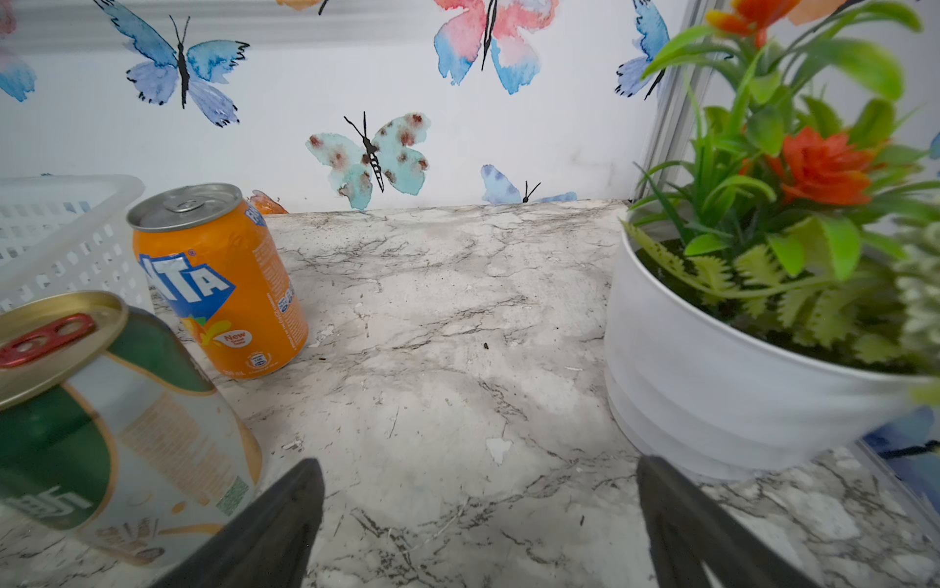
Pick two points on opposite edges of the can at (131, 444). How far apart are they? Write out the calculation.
True size ≈ 10.7 cm
Edge pixels: (131, 307), (131, 563)
Size in the image = 563 - 307 = 256 px
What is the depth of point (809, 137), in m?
0.11
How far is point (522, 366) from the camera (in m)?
0.25
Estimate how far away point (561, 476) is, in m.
0.19
